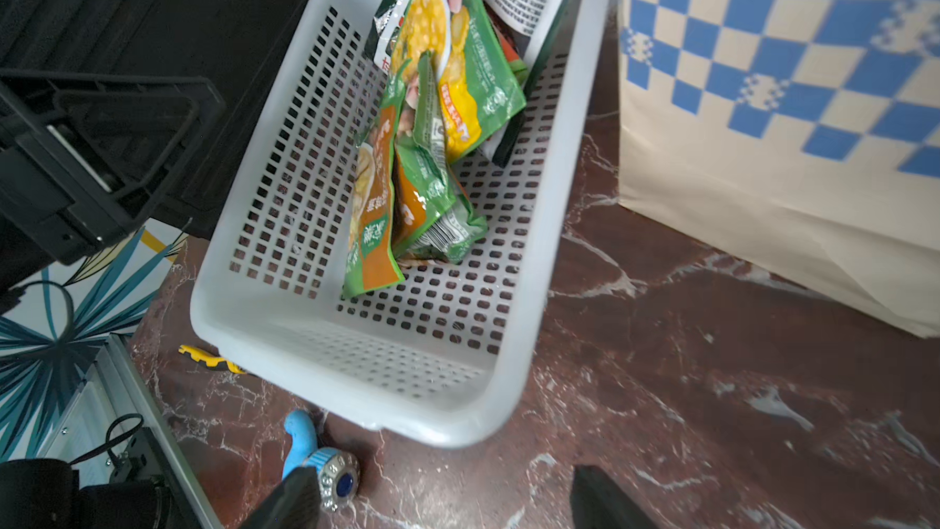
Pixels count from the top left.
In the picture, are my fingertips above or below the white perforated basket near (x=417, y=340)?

Below.

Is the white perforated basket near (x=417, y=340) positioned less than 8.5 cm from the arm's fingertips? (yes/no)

No.

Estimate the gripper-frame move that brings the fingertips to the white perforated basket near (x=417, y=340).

2.2 cm to the left, then 7.9 cm down, then 17.3 cm forward.

